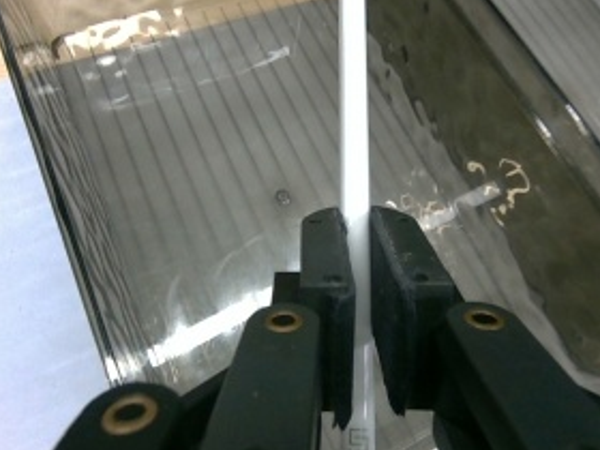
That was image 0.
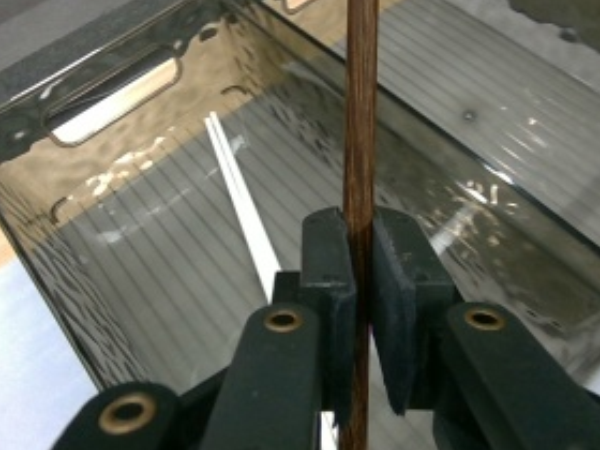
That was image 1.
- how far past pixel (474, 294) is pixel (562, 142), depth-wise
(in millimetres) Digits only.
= 41
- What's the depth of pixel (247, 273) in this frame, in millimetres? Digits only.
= 256
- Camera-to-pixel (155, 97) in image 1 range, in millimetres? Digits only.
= 287
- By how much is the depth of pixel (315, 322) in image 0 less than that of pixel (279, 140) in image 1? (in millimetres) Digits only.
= 225
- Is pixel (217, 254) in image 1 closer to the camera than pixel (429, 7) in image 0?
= no
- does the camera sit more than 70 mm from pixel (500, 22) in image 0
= yes
